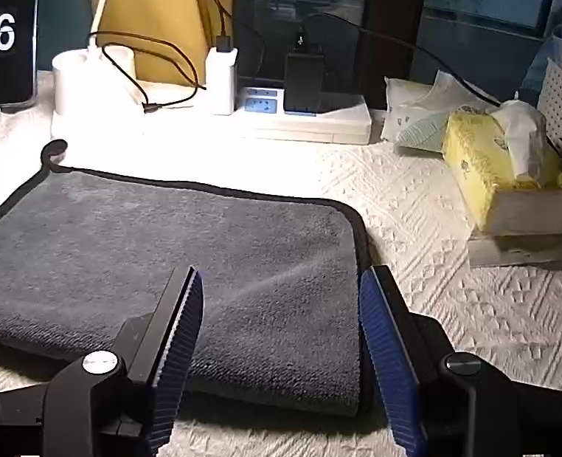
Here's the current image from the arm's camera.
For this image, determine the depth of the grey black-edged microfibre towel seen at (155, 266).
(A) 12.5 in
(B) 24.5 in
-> A
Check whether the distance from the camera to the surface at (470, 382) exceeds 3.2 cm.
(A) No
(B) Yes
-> B
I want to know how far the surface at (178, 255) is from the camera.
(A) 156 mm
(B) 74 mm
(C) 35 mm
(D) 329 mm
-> D
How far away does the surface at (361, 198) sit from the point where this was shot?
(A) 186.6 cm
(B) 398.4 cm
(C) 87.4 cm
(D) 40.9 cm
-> D
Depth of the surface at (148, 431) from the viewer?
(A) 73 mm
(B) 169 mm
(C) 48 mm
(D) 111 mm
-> A
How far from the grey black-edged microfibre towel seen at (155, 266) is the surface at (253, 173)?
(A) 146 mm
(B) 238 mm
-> A
